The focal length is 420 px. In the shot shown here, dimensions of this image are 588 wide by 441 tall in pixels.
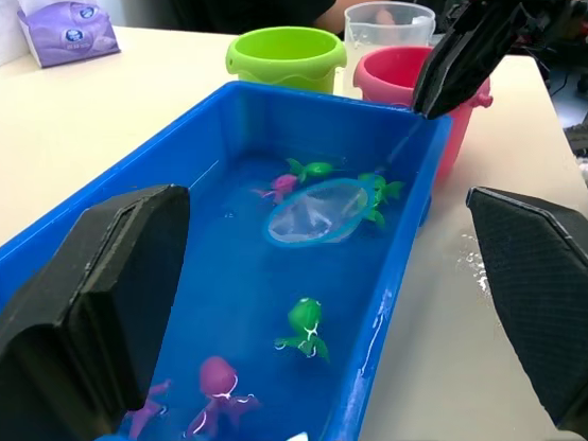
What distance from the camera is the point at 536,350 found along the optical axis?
73mm

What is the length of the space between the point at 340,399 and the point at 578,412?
106 mm

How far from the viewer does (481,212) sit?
0.305ft

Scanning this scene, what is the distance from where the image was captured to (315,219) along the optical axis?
320 mm

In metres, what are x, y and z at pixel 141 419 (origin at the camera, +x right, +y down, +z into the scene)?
(-0.075, 0.098, 0.207)

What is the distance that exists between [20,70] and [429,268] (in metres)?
0.688

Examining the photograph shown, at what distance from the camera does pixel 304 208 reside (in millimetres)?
330

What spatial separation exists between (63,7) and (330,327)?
67.5 cm

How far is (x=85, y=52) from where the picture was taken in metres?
0.667

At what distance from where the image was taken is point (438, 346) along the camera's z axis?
24.3cm

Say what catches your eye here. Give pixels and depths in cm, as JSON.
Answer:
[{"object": "pink bucket", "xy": [397, 72], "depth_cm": 40.0}]

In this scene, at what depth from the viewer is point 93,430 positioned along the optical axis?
0.217 ft

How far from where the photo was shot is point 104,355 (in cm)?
6.3

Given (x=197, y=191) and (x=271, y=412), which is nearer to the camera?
(x=271, y=412)

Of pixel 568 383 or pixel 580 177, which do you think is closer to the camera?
pixel 568 383

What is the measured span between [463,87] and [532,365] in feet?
0.764

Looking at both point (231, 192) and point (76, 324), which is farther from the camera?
point (231, 192)

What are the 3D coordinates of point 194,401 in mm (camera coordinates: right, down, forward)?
(-51, 92, 213)
